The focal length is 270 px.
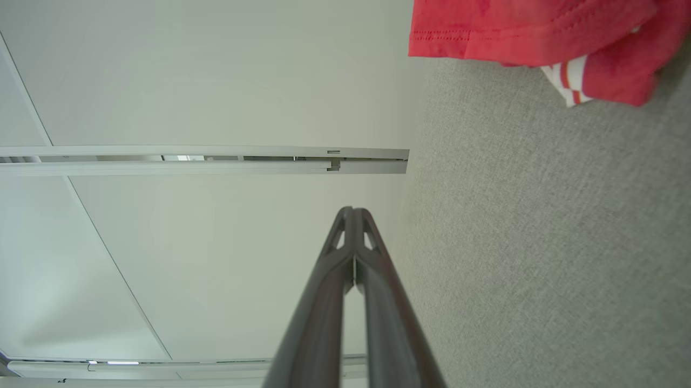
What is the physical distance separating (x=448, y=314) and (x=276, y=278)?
74.4 centimetres

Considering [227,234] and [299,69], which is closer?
[299,69]

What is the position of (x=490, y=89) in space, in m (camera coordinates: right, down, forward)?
(0.111, -0.078, 0.200)

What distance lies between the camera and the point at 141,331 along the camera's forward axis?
3.507ft

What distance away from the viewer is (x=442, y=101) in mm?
284

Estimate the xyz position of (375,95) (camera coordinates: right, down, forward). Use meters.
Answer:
(0.080, -0.250, 0.683)

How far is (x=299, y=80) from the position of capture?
65.5 cm

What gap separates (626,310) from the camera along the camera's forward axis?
0.364 feet

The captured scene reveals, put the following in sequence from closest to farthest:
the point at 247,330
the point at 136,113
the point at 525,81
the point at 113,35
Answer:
1. the point at 525,81
2. the point at 113,35
3. the point at 136,113
4. the point at 247,330

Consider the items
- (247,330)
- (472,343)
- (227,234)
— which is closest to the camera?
(472,343)

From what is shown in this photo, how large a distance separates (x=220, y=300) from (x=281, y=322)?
0.798 feet

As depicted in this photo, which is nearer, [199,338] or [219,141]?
[219,141]

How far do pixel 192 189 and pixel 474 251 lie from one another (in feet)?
2.482

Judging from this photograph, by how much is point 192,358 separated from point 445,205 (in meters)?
1.386

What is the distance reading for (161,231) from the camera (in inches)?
32.11

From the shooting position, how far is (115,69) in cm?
61.5

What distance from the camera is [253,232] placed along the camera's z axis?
0.821 m

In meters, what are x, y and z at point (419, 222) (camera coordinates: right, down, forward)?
(0.099, 0.040, 0.355)

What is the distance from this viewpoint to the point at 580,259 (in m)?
0.132

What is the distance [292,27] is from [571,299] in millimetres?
673

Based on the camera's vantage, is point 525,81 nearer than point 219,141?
Yes

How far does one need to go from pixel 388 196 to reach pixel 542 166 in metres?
0.650

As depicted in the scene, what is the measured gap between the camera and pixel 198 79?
2.091ft
